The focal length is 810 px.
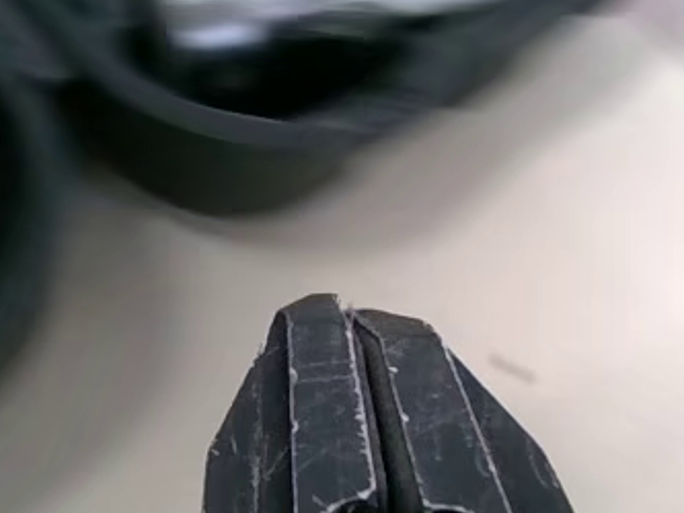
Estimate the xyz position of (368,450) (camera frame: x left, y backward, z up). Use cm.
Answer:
(-0.2, -6.8, -1.6)

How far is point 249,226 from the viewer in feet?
0.436

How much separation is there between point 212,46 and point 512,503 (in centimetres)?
8.6

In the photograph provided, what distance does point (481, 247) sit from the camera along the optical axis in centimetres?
14.3

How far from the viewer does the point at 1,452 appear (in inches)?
4.17

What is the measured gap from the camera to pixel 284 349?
0.082 m

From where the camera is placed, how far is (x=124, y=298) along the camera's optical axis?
4.77 inches

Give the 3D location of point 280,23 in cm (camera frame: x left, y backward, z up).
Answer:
(1.0, -13.1, 3.7)

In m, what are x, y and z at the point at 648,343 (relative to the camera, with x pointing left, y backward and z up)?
(-0.052, -0.141, -0.015)

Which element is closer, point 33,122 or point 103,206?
point 33,122

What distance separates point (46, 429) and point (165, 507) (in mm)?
20

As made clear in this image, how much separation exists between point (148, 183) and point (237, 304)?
0.024 m

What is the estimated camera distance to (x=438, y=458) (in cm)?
6.8

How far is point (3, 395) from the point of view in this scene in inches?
4.32

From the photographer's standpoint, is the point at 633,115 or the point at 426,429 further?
the point at 633,115

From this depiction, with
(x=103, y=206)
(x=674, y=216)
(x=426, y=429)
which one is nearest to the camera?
(x=426, y=429)

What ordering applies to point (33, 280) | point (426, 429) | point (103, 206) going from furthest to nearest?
point (103, 206) → point (33, 280) → point (426, 429)

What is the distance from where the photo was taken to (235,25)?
128 mm

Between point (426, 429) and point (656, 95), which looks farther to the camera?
point (656, 95)

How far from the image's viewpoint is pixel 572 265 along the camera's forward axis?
14.6 cm

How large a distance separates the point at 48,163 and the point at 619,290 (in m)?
0.098

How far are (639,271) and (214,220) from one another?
0.250ft
